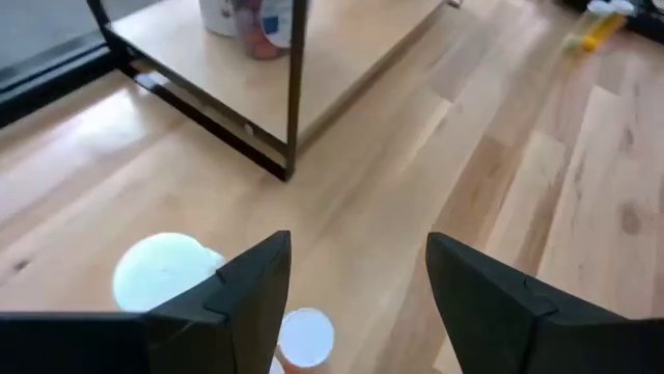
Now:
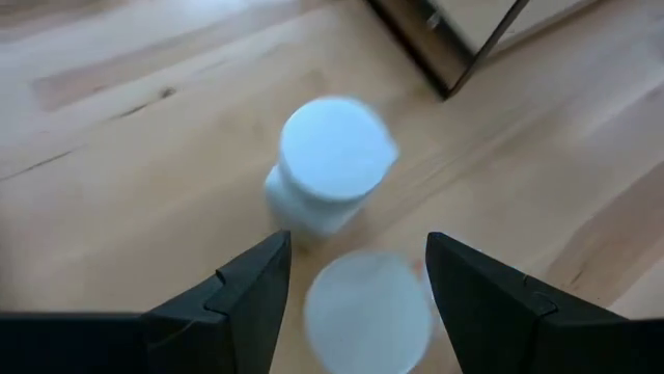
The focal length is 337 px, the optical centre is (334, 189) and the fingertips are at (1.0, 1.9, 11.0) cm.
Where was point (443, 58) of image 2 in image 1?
[270, 151]
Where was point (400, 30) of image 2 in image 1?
[235, 138]
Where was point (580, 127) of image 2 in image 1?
[399, 165]
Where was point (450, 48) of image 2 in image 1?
[269, 143]
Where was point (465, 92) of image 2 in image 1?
[302, 169]
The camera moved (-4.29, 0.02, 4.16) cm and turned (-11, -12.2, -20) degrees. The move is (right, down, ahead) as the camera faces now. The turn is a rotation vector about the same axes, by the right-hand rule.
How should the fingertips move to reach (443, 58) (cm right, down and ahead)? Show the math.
In image 1: (270, 151)
Lens distortion: small
Corrected for the turn = (270, 151) rotated by (11, 12.2, 20) degrees = (369, 77)
Parallax in x = 369 - 443 = -74 px
Pixels from centre = 369 - 334 = 35 px
Depth = (focal length × move right - pixels from centre × move ahead) / parallax = (337 × (-4.29) - 35 × 4.16) / (-74) = (-1445.73 - 145.6) / (-74) = -1591.33 / (-74) = 21.5 cm
Right of the camera ≈ 7.1 cm
Down from the camera ≈ -8.5 cm
Offset = (right, down, depth) - fingertips = (7.1, -8.5, 21.5) - (1.0, 1.9, 11.0) = (6.1, -10.4, 10.5) cm
Would closing now pinch that exact spot? no
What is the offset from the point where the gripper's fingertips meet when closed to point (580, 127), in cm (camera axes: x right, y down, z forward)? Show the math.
In image 1: (399, 165)
Lens distortion: small
Corrected for the turn = (399, 165) rotated by (11, 12.2, 20) degrees = (496, 135)
Parallax in x = 496 - 580 = -84 px
Pixels from centre = 496 - 334 = 162 px
Depth = (focal length × move right - pixels from centre × move ahead) / parallax = (337 × (-4.29) - 162 × 4.16) / (-84) = (-1445.73 - 673.92) / (-84) = -2119.65 / (-84) = 25.2 cm
Right of the camera ≈ 18.7 cm
Down from the camera ≈ -4.7 cm
Offset = (right, down, depth) - fingertips = (18.7, -4.7, 25.2) - (1.0, 1.9, 11.0) = (17.7, -6.6, 14.2) cm
Would closing now pinch that exact spot? no
